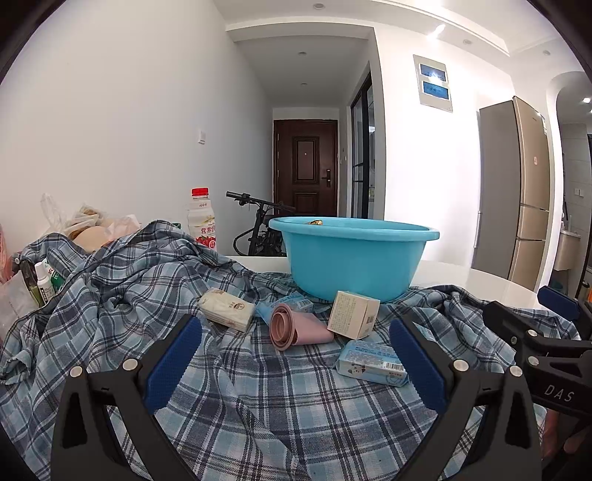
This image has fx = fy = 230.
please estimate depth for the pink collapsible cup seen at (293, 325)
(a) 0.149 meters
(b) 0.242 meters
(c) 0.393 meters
b
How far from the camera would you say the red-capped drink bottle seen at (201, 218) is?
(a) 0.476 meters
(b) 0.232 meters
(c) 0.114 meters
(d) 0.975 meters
a
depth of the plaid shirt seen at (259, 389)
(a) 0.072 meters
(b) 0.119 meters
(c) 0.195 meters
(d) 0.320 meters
c
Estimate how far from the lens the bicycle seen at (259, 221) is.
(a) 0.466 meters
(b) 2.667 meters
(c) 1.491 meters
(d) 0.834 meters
c
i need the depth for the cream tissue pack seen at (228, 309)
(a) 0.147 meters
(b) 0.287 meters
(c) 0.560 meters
b
